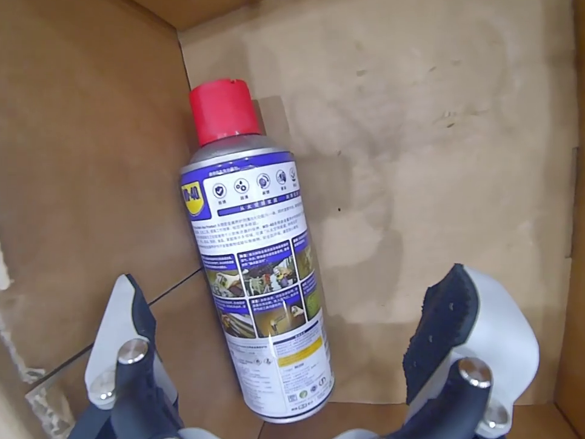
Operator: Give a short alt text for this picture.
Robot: Red-capped WD-40 can in a brown box
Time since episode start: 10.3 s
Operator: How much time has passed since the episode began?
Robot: 10.3 seconds have passed since the episode began.
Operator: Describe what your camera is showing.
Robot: A WD-40 can with a red cap and a blue, white and yellow label lies in a brown box, with two gripper fingers reaching in from the bottom of the view.
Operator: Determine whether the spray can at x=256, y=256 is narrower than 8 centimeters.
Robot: Yes.
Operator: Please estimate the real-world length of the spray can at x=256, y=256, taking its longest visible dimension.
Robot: 19.3 centimeters.
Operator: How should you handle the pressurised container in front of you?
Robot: Grip it gently around the middle of its body, without crushing or puncturing it.
